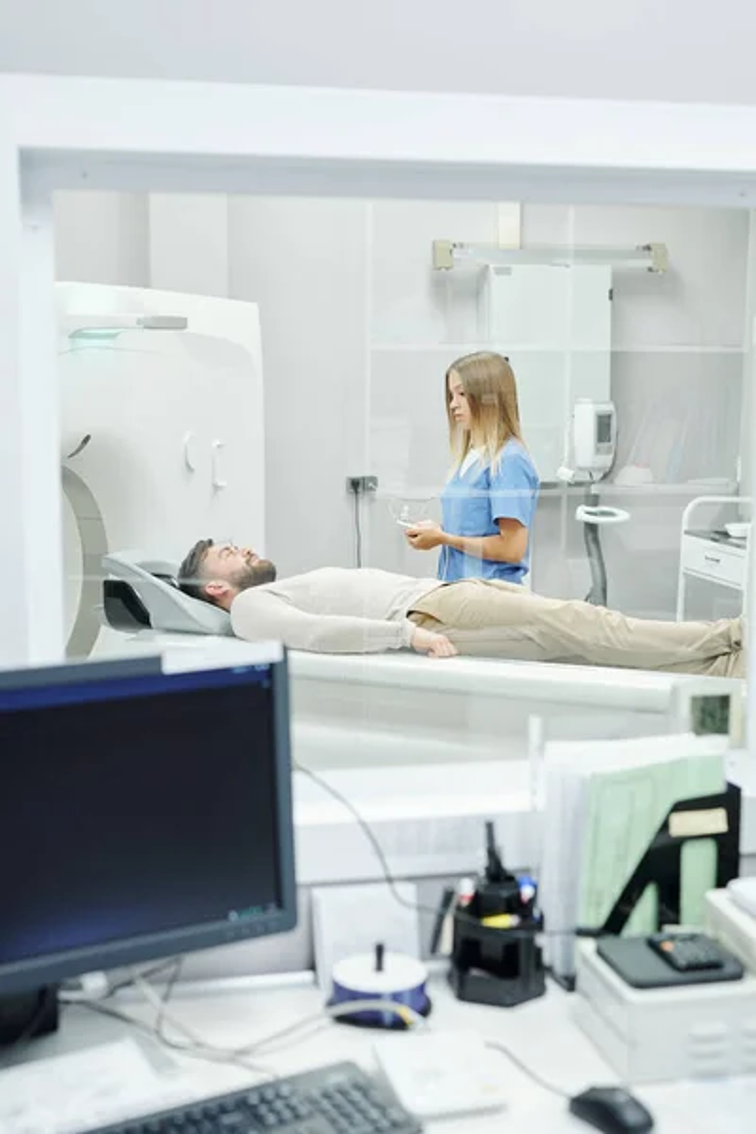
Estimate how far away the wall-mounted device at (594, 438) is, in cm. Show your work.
Edges: (595, 401), (595, 476)
Physical size ≈ 27.1 cm
Size in pixels = 476 - 401 = 75 px
Focal length ≈ 1180 px
Distance from the camera = focal length × physical size / size in pixels = 1180 × 27.1 / 75 = 426.4 cm
